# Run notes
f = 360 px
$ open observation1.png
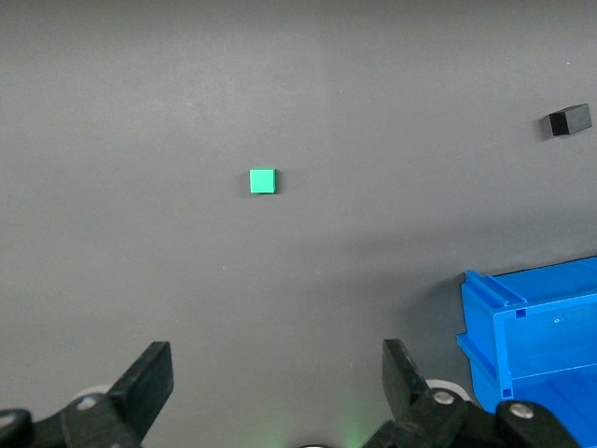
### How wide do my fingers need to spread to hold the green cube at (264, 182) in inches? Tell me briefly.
Close to 1.7 in.

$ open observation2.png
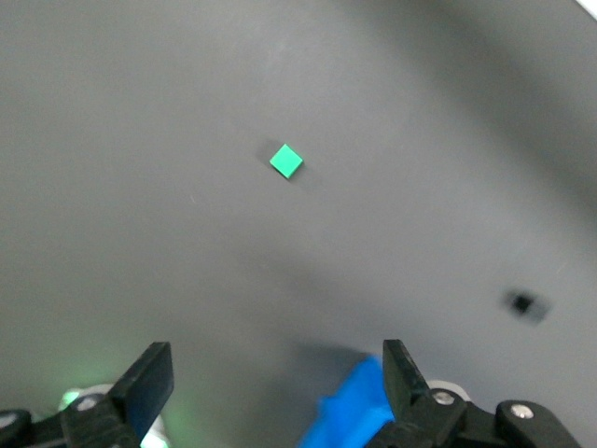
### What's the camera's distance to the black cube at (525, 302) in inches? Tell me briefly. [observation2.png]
Somewhere near 24.3 in.

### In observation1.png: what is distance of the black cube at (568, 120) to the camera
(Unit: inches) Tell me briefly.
Roughly 21.3 in from the viewpoint.

